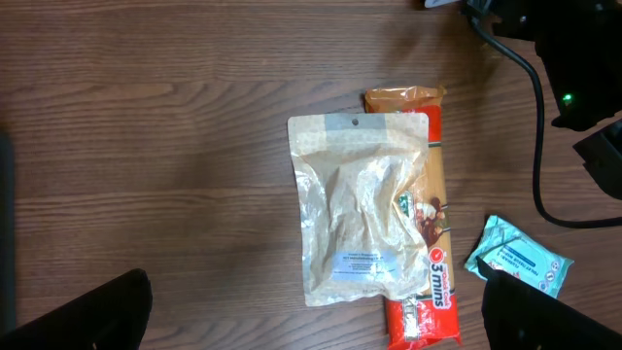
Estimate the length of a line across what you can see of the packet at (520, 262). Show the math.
Real size ≈ 12.0 cm
Opposite edges: (480, 242), (561, 284)
Size in pixels = √((561 − 480)² + (284 − 242)²) = 91 px
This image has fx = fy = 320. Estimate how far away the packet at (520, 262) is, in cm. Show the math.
Depth = focal length × real size / size in pixels = 320 × 12.0 / 91 = 42.2 cm
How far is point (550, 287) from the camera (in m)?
0.405
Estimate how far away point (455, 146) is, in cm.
40.8
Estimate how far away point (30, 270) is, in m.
0.352
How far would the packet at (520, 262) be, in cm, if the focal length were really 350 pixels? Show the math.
Depth = focal length × real size / size in pixels = 350 × 12.0 / 91 = 46.2 cm
